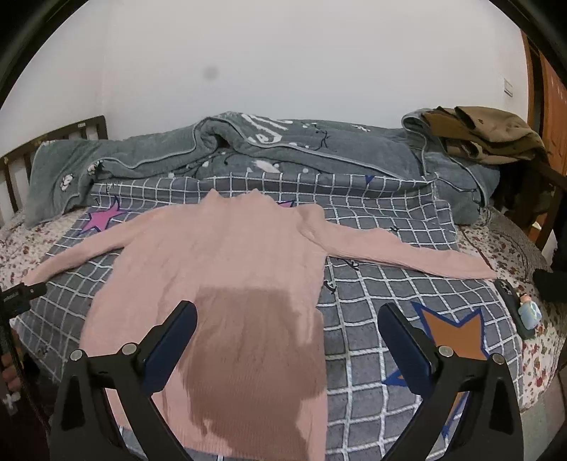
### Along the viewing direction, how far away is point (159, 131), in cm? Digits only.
84.9

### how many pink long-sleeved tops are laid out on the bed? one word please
one

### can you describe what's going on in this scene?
a pink long-sleeved top is spread out flat on a bed, with its sleeves stretched out to the sides. under it is a dark checked blanket with star shapes on it, and a grey cover is bunched up behind. two black gripper fingers reach in from the bottom, and there's a white wall at the back.

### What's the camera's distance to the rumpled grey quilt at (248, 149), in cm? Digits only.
54.4

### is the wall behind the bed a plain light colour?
yes, the wall is plain and white.

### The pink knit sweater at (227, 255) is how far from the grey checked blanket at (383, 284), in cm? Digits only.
24.0

